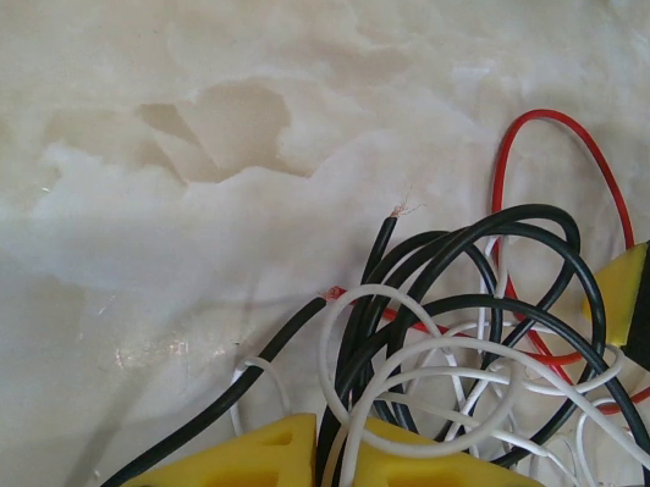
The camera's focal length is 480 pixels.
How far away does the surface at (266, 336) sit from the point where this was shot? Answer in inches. It's roughly 4.7 in from the lens.
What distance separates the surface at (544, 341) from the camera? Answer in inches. 6.7 in or so.
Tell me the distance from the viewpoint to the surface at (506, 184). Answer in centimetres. The surface at (506, 184) sits about 17.6 cm away.
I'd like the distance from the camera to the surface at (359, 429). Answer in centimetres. It's 7.5 cm away.
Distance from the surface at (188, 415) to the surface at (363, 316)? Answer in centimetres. Approximately 4.5 cm.
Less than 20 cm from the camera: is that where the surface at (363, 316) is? yes
